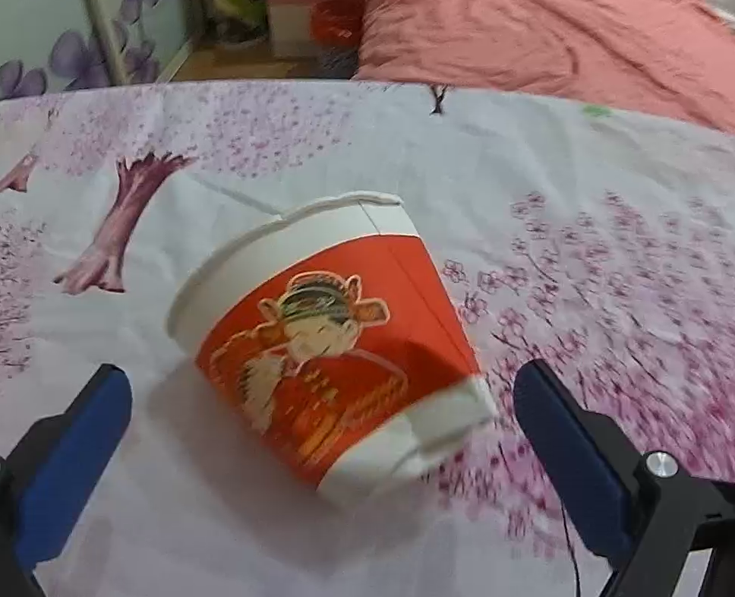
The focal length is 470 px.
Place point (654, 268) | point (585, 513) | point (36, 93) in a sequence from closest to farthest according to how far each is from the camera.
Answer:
point (585, 513)
point (654, 268)
point (36, 93)

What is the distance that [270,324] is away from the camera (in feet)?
0.412

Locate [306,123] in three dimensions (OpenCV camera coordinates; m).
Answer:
(-0.034, -0.099, 0.250)

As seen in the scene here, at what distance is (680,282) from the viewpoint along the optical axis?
0.189 meters

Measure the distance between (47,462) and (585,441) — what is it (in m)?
0.101

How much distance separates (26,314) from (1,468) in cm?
14.1

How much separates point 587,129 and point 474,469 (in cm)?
22.1

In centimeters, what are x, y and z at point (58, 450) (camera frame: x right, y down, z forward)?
(-5.7, 3.1, 7.1)

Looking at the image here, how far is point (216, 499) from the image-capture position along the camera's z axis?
13.4 cm

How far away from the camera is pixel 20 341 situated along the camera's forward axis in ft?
0.527

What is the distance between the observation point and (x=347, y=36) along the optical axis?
4.654 ft

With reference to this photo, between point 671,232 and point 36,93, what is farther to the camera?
point 36,93

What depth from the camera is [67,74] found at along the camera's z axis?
106.8 cm

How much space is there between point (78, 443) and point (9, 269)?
16.3 centimetres

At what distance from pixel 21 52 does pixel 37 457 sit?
1321mm

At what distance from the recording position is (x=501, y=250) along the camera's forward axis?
0.198 m

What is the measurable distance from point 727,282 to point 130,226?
30.1cm

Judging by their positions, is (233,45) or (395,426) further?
(233,45)

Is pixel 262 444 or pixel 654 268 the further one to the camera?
pixel 654 268

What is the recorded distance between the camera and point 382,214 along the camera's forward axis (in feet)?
0.466

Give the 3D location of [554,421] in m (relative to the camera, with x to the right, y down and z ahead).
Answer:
(0.041, 0.028, 0.095)

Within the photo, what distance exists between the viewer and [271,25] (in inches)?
63.85

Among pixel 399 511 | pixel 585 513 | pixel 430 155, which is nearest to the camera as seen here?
pixel 585 513
